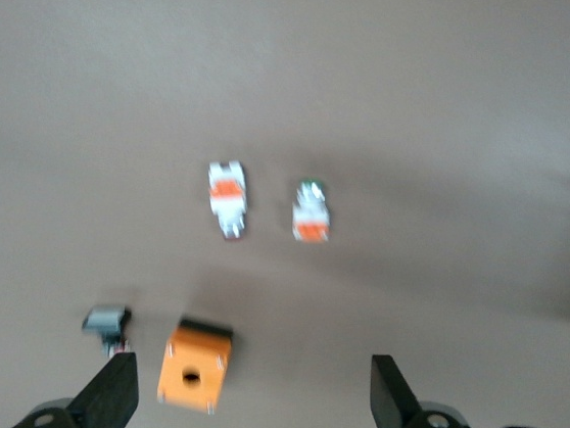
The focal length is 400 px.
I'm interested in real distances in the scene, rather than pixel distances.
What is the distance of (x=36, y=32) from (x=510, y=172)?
1.778 ft

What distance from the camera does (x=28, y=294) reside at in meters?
0.494

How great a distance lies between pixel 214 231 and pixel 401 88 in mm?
267

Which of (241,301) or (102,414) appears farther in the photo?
(241,301)

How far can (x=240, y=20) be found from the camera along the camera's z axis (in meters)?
0.416

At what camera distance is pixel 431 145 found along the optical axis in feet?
1.471

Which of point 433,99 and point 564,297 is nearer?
point 433,99

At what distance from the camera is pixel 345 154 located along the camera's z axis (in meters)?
0.451

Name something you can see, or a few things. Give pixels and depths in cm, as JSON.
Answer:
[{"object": "red button", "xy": [227, 191], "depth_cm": 43.4}, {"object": "shorter block", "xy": [310, 210], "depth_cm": 43.8}]

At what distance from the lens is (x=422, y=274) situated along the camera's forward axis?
48.7cm

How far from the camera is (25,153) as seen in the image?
45.0cm

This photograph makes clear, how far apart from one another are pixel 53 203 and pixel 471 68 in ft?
1.630

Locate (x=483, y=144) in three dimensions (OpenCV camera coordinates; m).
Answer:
(0.223, -0.078, 0.448)

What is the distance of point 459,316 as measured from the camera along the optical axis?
0.501 metres

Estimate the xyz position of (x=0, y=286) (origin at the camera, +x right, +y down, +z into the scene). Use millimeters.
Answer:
(-362, 92, 491)

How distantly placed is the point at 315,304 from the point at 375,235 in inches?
4.55

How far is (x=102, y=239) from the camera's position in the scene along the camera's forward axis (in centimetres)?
47.6

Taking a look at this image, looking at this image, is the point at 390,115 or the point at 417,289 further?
the point at 417,289
